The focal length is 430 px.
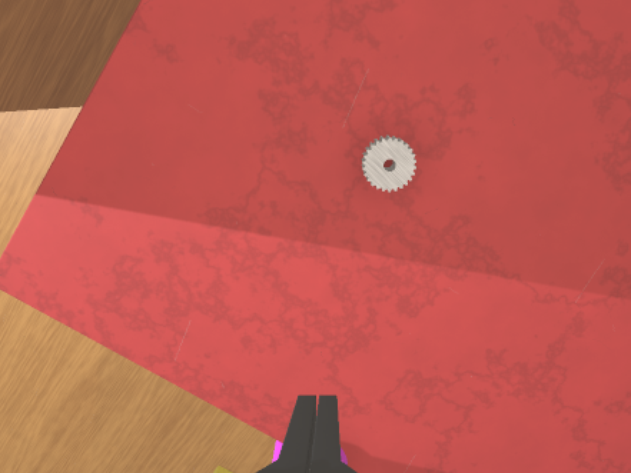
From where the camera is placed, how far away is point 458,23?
36.3cm

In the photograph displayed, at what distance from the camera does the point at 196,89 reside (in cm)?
39.5

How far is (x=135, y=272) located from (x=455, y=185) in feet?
1.082

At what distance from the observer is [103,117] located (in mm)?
408

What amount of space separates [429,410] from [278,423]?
0.175 meters

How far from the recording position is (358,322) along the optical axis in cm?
46.2

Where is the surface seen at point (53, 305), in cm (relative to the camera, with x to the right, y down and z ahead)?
(-26.4, 7.0, 47.2)

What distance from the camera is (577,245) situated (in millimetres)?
421

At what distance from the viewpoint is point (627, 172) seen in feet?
1.294

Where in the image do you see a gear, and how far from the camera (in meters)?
(392, 172), 0.387 meters

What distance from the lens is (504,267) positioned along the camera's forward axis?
0.433 meters

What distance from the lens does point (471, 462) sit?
0.516 metres

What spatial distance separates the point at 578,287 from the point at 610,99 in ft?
0.627

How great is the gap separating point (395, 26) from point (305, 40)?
0.258 ft

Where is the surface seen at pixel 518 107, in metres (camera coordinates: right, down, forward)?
(0.188, -0.118, 0.382)
